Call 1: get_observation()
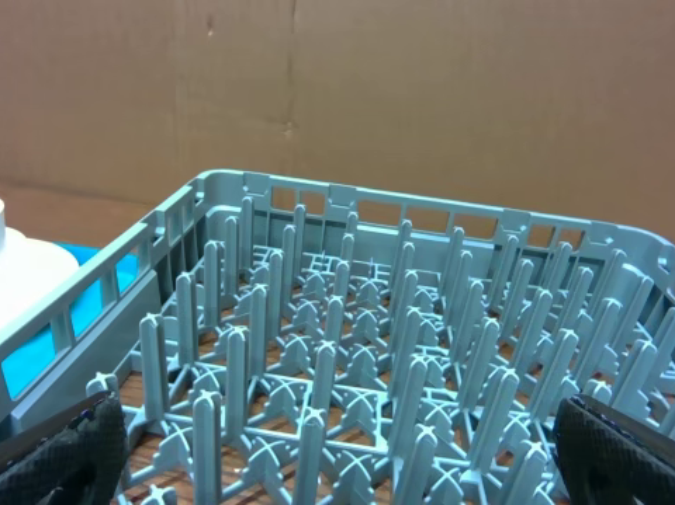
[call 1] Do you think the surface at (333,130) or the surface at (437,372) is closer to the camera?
The surface at (437,372)
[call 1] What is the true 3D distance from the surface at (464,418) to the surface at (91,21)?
Roughly 60.7 centimeters
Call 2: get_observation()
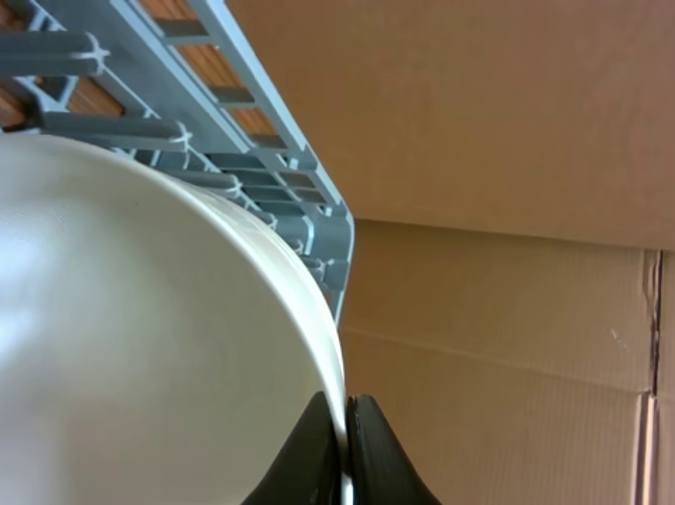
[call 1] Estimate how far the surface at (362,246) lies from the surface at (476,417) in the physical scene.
Roughly 23.4 centimeters
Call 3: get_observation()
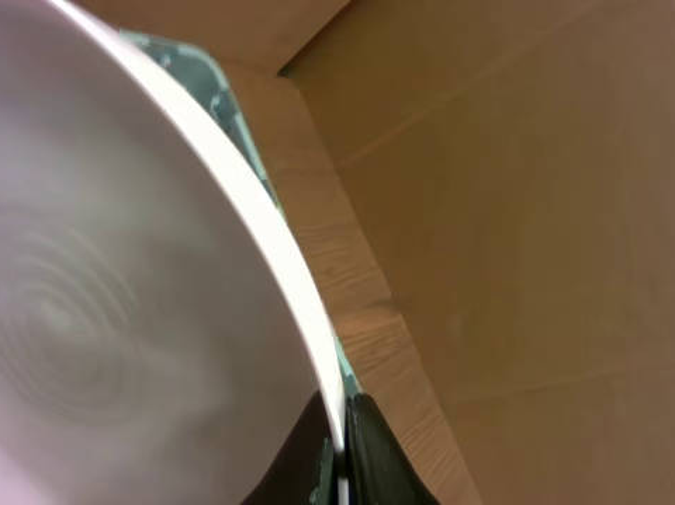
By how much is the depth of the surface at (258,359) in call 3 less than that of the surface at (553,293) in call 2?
53.0 centimeters
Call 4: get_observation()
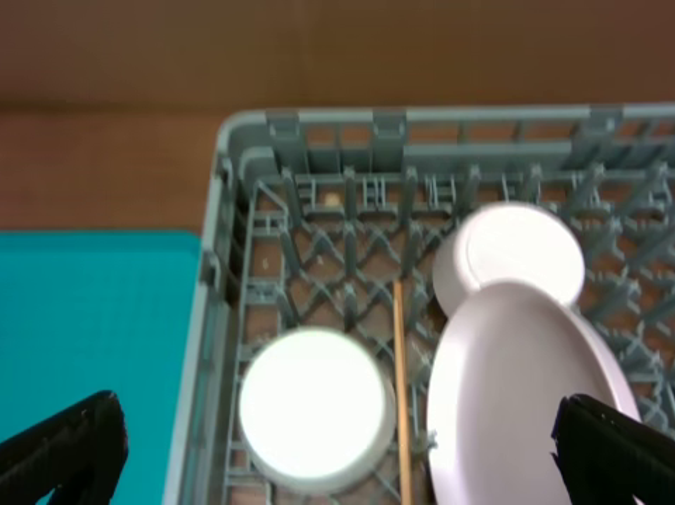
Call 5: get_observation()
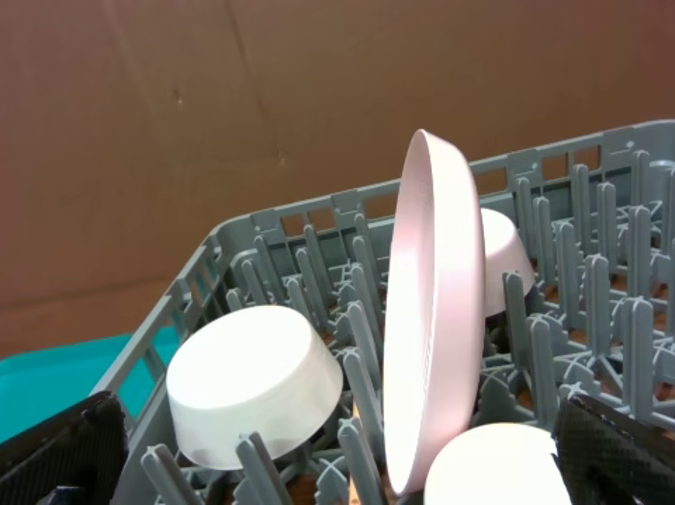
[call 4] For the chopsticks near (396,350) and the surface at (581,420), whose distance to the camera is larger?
The chopsticks near (396,350)
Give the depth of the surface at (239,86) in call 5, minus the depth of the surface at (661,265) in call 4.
14.0 centimeters
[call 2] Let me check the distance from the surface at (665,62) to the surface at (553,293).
Roughly 38.7 centimeters
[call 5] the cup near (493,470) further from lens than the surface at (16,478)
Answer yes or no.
Yes
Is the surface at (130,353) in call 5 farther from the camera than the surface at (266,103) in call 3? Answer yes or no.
No
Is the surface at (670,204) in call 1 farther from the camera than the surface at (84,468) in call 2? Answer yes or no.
Yes
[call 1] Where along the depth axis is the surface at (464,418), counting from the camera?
Roughly 32.5 centimeters
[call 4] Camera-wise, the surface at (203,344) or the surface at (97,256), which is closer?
The surface at (203,344)
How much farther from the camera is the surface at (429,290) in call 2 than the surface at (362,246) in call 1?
17.3 centimeters
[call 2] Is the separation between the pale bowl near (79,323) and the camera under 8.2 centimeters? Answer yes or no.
No
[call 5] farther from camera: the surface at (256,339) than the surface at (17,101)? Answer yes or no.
No
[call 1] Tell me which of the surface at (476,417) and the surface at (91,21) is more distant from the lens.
The surface at (91,21)
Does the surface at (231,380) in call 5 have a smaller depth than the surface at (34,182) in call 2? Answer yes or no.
No
